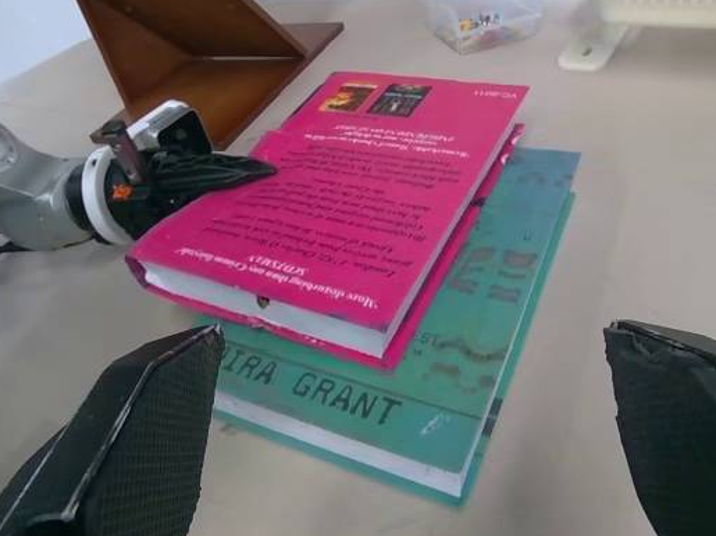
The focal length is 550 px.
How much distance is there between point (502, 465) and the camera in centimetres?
24.1

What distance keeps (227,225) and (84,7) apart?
372 mm

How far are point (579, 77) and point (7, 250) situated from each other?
0.507 meters

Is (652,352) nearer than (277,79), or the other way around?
(652,352)

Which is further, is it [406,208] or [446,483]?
[406,208]

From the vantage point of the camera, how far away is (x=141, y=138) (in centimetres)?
37.4

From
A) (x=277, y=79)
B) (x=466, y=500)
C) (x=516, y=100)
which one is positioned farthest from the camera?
(x=277, y=79)

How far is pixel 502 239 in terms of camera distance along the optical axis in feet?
1.024

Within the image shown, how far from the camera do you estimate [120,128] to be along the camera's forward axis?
0.332 m

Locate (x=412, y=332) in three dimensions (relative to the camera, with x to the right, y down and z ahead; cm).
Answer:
(2.7, 3.2, 27.2)

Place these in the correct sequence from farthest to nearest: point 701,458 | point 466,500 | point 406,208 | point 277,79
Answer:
point 277,79 > point 406,208 > point 466,500 > point 701,458

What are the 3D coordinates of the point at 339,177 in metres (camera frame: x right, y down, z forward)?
(-0.011, -0.055, 0.334)

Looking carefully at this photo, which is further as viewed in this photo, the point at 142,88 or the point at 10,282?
the point at 142,88

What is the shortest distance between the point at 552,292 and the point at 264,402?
171mm

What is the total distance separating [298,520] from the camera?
239 mm

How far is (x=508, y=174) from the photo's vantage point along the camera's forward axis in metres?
0.358

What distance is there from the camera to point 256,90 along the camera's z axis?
1.848 ft

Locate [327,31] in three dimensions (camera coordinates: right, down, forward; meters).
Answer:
(-0.036, -0.282, 0.656)

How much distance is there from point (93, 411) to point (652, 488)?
0.081 meters

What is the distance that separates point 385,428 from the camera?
0.237 metres

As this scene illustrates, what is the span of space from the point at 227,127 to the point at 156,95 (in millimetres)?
139

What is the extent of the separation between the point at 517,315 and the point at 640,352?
186mm

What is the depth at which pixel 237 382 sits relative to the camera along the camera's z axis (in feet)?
0.920
